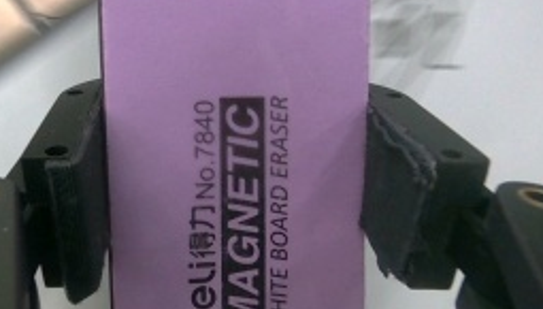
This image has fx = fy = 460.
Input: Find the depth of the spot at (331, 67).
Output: 10cm.
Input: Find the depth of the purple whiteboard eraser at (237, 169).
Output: 10cm.
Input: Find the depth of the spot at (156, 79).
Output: 10cm.
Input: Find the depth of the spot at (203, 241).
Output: 10cm.
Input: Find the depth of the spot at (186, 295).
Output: 10cm.
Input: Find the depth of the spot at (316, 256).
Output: 11cm.
